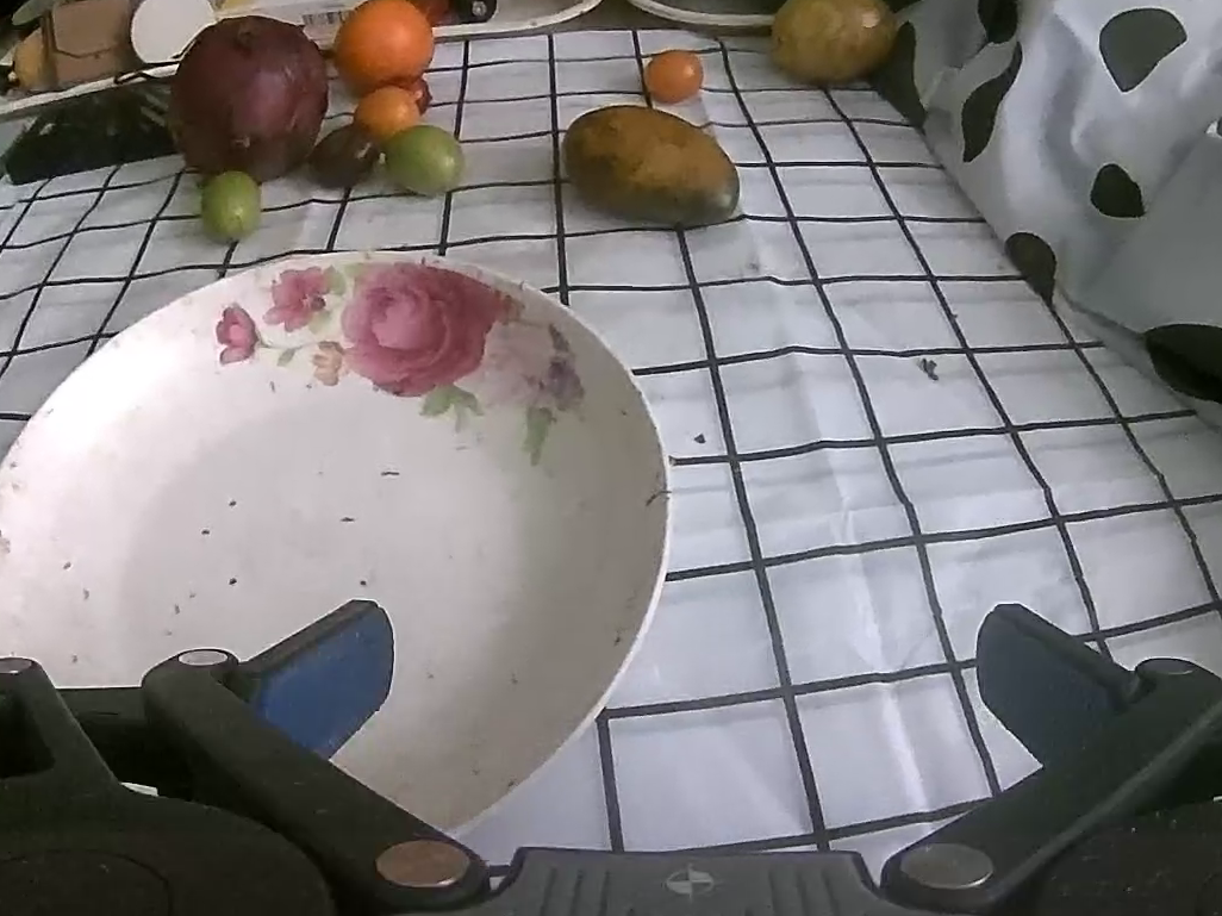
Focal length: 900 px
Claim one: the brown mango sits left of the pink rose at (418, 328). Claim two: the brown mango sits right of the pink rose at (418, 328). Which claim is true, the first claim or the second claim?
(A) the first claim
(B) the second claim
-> B
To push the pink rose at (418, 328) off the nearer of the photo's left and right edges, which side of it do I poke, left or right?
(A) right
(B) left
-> A
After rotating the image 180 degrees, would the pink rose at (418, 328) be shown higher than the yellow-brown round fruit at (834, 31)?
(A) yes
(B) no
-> A
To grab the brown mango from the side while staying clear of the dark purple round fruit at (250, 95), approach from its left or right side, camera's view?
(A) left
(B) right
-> B
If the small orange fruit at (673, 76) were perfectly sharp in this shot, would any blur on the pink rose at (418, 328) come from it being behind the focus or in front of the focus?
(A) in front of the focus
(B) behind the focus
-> A
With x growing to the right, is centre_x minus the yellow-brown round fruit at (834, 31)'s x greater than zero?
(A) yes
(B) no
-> B
